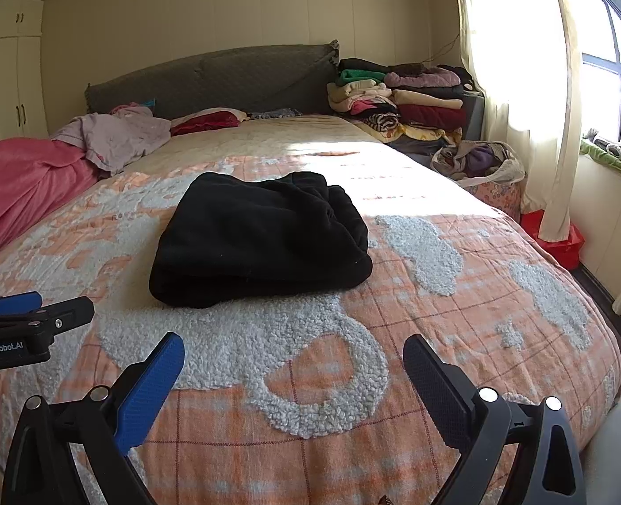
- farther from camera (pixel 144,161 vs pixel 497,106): Pixel 497,106
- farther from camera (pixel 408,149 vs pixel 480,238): Pixel 408,149
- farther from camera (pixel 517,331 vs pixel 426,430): Pixel 517,331
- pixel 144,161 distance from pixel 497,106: 1984 mm
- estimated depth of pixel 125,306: 214 mm
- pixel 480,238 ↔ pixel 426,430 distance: 278 mm
